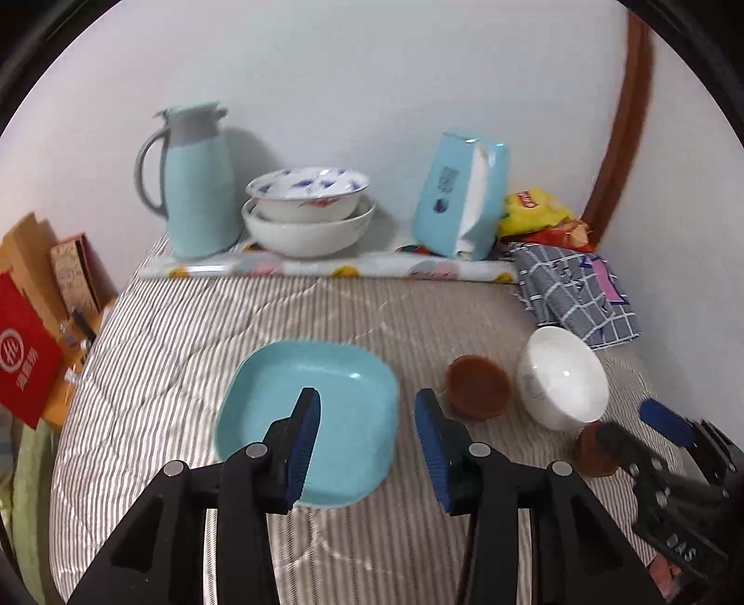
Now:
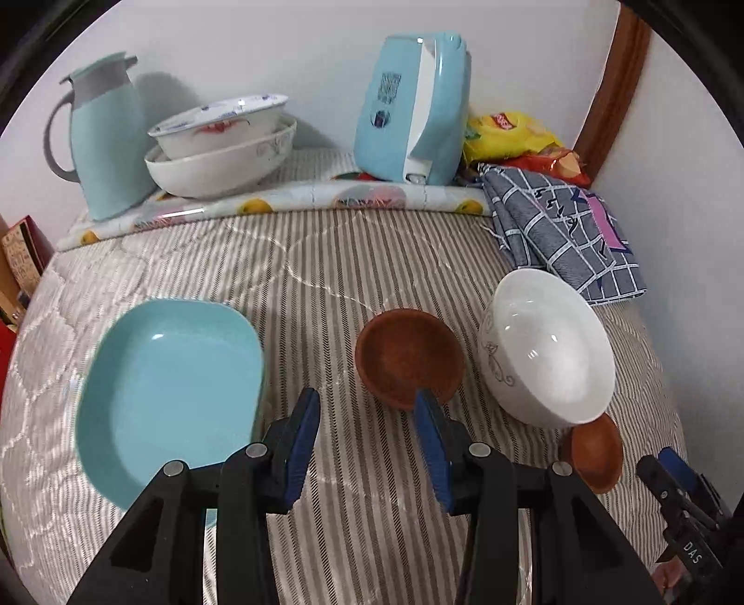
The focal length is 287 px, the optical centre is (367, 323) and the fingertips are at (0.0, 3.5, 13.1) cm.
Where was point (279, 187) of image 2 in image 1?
[362, 256]
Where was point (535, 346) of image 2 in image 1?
[553, 379]
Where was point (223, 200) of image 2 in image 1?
[317, 263]
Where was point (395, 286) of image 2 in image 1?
[457, 339]
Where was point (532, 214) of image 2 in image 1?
[550, 284]
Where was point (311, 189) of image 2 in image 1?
[390, 261]
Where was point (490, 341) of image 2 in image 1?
[524, 378]
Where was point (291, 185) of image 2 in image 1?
[372, 255]
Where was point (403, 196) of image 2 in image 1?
[457, 270]
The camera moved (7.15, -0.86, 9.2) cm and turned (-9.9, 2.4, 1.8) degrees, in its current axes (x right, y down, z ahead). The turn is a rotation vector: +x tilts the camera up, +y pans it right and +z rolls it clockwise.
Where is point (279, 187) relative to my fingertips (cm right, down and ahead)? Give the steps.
Same point in image 1: (362, 256)
Lens distortion: too large to triangulate
Depth ≈ 27.8 cm
Right of the camera ≈ -9.6 cm
Down from the camera ≈ -14.9 cm
From the fingertips = (right, down, depth) - fingertips = (-9.6, -14.9, 27.8) - (0.0, 3.5, 13.1) = (-9.6, -18.4, 14.7) cm
Would closing now pinch that exact spot? no
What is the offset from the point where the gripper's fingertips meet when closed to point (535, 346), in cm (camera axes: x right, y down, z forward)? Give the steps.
Same point in image 1: (553, 379)
Lens distortion: too large to triangulate
Depth ≈ 20.6 cm
Right of the camera ≈ 13.8 cm
Down from the camera ≈ 1.8 cm
From the fingertips = (right, down, depth) - fingertips = (13.8, 1.8, 20.6) - (0.0, 3.5, 13.1) = (13.8, -1.7, 7.5) cm
Would closing now pinch that exact spot? no
